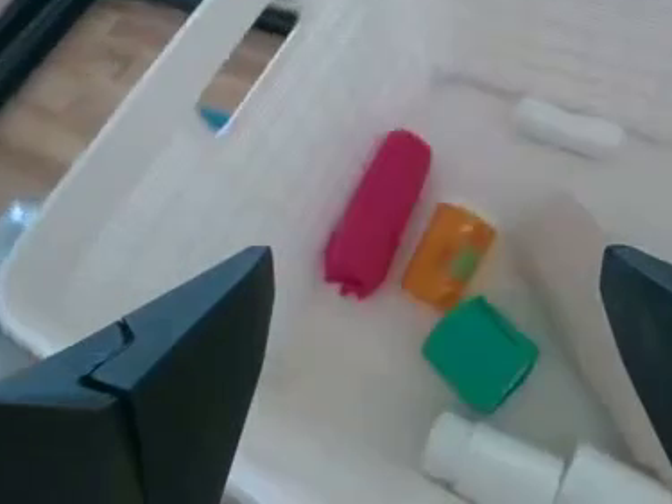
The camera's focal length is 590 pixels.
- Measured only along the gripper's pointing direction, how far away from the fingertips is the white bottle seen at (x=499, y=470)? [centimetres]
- approximately 13.9 centimetres
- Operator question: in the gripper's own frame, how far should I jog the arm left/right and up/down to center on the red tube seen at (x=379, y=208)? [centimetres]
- 2.5 centimetres to the left and 9.7 centimetres down
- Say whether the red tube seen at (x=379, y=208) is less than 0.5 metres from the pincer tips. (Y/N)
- Y
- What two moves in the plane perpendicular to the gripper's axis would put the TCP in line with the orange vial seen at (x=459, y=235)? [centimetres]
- 2.8 centimetres to the right and 11.2 centimetres down
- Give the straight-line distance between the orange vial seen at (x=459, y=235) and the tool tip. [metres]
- approximately 0.274 metres
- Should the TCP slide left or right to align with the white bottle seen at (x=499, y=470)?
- right
